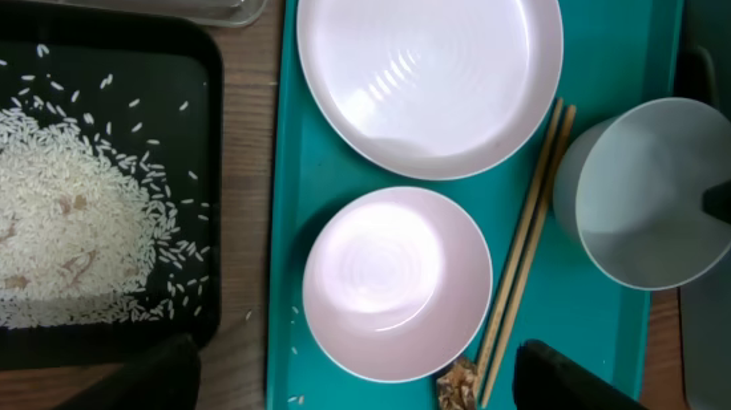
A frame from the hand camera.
Q1. Which horizontal direction does the big white plate at pixel (x=429, y=37) take toward the black tray at pixel (x=158, y=52) in this image, right or left?
A1. left

Q2. Taking the teal tray at pixel (x=584, y=313) as reference, does the big white plate at pixel (x=429, y=37) lie to the right or left of it in the picture?
A2. left

Q3. To reach the teal tray at pixel (x=584, y=313) in this image, which way should the big white plate at pixel (x=429, y=37) go vertically?
A3. down

Q4. To get to the black tray at pixel (x=158, y=52), what vertical direction in the photo does the teal tray at pixel (x=584, y=313) need to move in?
A4. up

